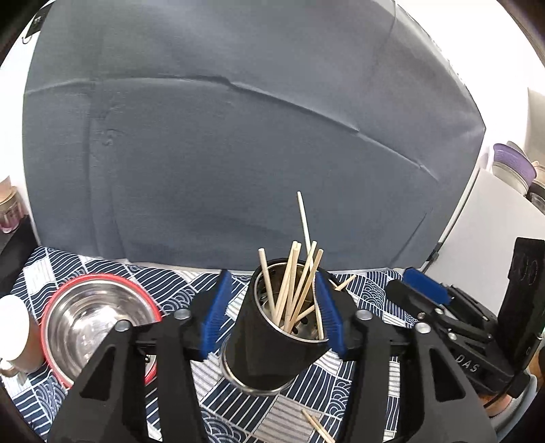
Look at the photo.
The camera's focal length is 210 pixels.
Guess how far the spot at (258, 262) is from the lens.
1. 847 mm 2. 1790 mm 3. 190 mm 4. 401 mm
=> 4. 401 mm
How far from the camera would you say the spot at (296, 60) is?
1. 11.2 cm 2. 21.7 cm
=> 2. 21.7 cm
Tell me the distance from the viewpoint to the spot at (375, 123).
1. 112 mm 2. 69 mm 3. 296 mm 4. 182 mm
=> 3. 296 mm
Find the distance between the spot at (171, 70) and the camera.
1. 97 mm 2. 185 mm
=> 2. 185 mm
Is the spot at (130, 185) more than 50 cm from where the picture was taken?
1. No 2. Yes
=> 1. No
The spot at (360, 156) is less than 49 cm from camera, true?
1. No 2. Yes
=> 2. Yes
